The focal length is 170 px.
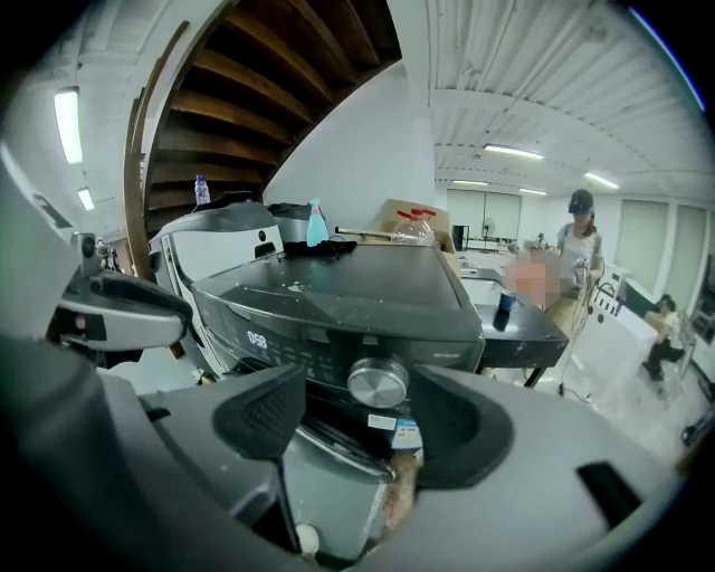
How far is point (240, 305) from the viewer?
0.220 meters

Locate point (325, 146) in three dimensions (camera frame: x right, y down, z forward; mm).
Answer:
(-294, -1278, 1329)

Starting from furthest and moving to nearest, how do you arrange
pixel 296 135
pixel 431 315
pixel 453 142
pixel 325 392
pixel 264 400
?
pixel 453 142, pixel 296 135, pixel 325 392, pixel 431 315, pixel 264 400

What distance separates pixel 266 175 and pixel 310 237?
1.638m

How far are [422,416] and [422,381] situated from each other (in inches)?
0.86

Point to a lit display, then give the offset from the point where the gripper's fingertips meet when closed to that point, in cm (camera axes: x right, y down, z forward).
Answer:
(256, 340), offset (-14.4, 3.5, 11.8)

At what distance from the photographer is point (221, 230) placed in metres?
0.530

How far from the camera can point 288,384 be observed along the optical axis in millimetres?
72

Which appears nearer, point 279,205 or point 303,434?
point 303,434

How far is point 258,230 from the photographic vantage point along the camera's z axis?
687mm

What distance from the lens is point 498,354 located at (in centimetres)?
50.5

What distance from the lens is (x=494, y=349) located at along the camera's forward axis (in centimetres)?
50.5

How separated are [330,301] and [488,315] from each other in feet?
2.482

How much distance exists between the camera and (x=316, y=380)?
7.97 inches

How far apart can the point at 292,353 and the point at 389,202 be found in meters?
1.480

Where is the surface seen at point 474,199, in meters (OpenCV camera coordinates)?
(4.147, -2.924, 4.902)

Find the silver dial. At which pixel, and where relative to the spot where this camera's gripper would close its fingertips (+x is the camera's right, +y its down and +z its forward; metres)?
(378, 382), offset (0.028, 0.048, 0.047)

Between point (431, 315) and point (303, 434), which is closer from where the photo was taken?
point (431, 315)

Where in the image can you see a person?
(581,251)

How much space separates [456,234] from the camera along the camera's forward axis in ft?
18.162
